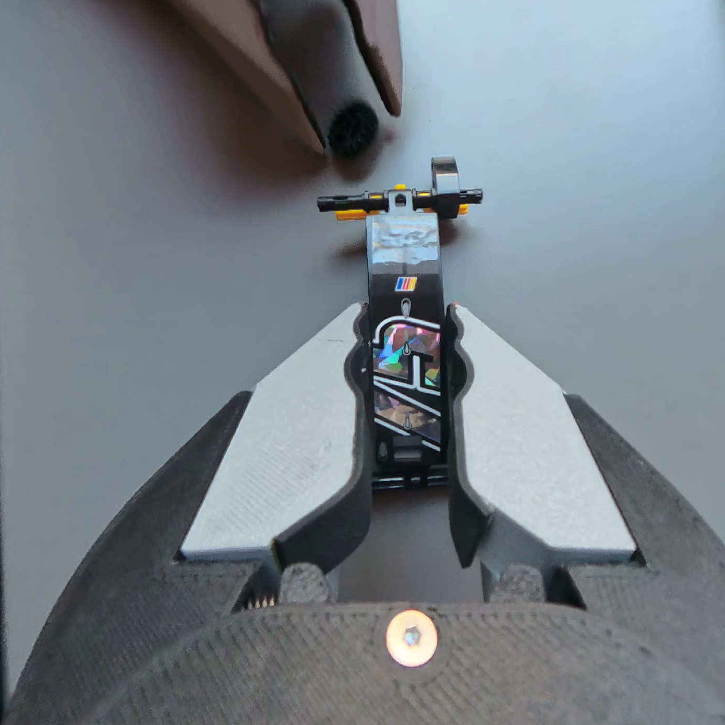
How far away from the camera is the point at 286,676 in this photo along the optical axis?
0.049 m

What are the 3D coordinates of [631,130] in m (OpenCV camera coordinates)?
(0.099, -0.085, 0.141)

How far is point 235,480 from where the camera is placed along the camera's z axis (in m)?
0.078

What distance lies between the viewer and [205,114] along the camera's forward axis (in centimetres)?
18.5

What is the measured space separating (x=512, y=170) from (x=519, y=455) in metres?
0.120

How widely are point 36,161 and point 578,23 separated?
23.6 centimetres

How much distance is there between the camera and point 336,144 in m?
0.161

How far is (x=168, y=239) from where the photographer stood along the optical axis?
0.603 ft

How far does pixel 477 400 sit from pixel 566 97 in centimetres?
13.4

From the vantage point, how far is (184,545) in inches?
2.69

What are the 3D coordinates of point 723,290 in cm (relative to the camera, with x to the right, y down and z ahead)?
(12.4, -2.4, 12.9)

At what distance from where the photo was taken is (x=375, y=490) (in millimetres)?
139

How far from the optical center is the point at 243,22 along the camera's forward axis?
0.133 metres

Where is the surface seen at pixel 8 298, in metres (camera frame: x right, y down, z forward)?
(-0.150, -0.028, 0.200)

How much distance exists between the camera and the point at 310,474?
0.077 meters

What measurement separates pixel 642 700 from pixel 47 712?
65 millimetres

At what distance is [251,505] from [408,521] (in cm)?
9.0

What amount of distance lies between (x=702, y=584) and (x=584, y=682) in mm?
26
